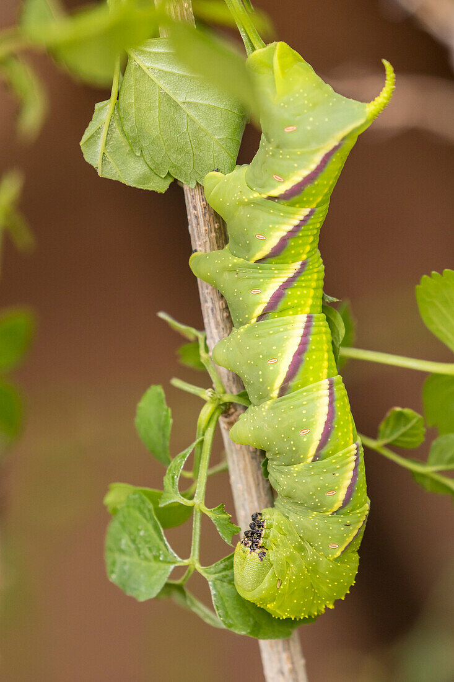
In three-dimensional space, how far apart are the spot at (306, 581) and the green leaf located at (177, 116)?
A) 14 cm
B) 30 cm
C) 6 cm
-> C
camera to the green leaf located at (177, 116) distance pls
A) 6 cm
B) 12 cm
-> B
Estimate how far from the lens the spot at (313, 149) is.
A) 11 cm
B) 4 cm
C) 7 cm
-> A
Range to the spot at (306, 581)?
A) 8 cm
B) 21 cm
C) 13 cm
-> C
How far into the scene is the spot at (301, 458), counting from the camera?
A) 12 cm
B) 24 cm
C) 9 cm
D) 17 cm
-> A
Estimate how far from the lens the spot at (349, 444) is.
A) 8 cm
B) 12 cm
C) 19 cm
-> B
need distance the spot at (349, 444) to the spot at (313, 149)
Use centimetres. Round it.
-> 4 cm
